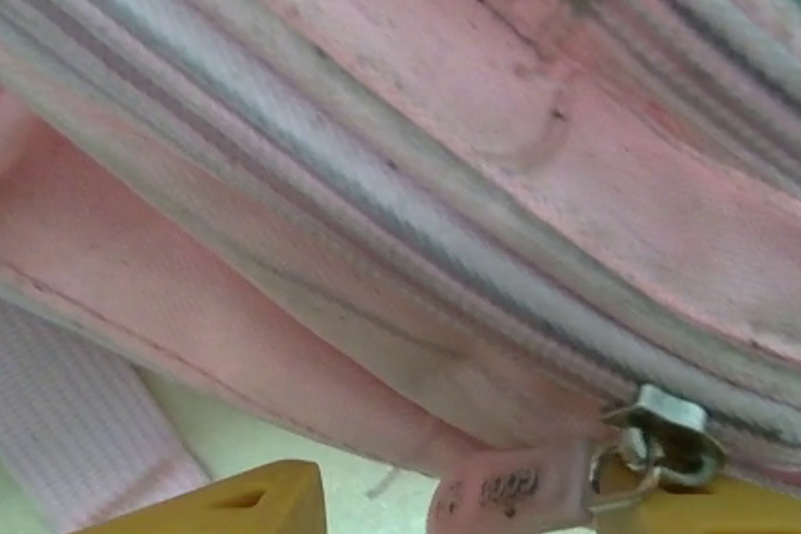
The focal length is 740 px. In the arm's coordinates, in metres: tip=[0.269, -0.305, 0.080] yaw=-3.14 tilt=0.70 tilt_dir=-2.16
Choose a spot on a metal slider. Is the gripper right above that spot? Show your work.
Metal slider: at (661, 439)
Spot straight below the gripper: (454, 486)
Offset right in the image: about 0.013 m
Offset up in the image: about 0.009 m
Image right, in the arm's axes = (cos(yaw), sin(yaw)) = (cos(-3.14), sin(-3.14)) = (-1.000, -0.002)
Image up, in the arm's axes = (-sin(yaw), cos(yaw)) = (0.002, -1.000)
Move = offset right * image right + offset up * image up = 0.013 * (-1.000, -0.002) + 0.009 * (0.002, -1.000) = (-0.013, -0.009) m
Target = tip + move = (0.269, -0.305) + (-0.013, -0.009) = (0.256, -0.314) m
Length of the move = sqrt((-0.013)^2 + (-0.009)^2) = 0.016 m
Lined up (within 0.02 m)? 0.016 < 0.02, so yes
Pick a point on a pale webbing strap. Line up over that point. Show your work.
Pale webbing strap: at (57, 401)
Spot straight below the gripper: (454, 486)
Offset right in the image: about -0.049 m
Offset up in the image: about 0.005 m
Image right, in the arm's axes = (cos(yaw), sin(yaw)) = (cos(-3.14), sin(-3.14)) = (-1.000, -0.002)
Image up, in the arm's axes = (-sin(yaw), cos(yaw)) = (0.002, -1.000)
Move = offset right * image right + offset up * image up = -0.049 * (-1.000, -0.002) + 0.005 * (0.002, -1.000) = (0.049, -0.005) m
Target = tip + move = (0.269, -0.305) + (0.049, -0.005) = (0.318, -0.310) m
Length of the move = sqrt(0.049^2 + (-0.005)^2) = 0.049 m
Lined up already (within 0.02 m)? 0.049 >= 0.02, so no
